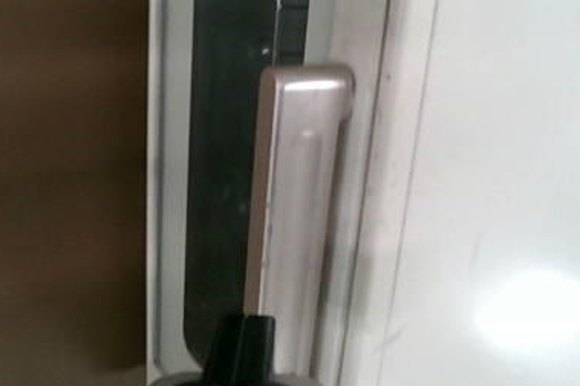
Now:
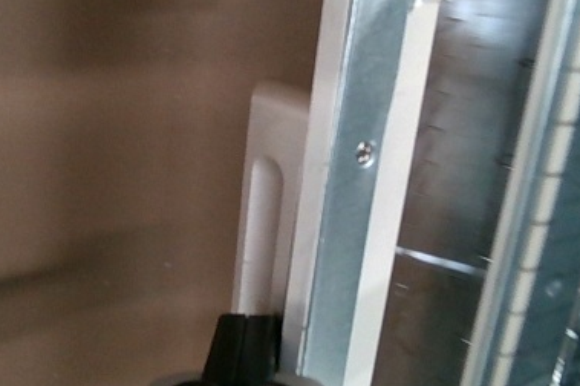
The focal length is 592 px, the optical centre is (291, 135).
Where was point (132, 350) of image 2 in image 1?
out of view
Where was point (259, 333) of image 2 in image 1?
on the gripper
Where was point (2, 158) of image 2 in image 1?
out of view
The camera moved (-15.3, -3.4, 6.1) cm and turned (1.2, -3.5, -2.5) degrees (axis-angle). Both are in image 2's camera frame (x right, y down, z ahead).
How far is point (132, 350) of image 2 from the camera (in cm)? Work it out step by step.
Match in image 1: out of view, so can't triangulate
Depth ≈ 22.0 cm
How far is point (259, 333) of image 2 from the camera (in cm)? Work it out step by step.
Match in image 1: it moves with the camera, so can't triangulate
Depth ≈ 13.7 cm
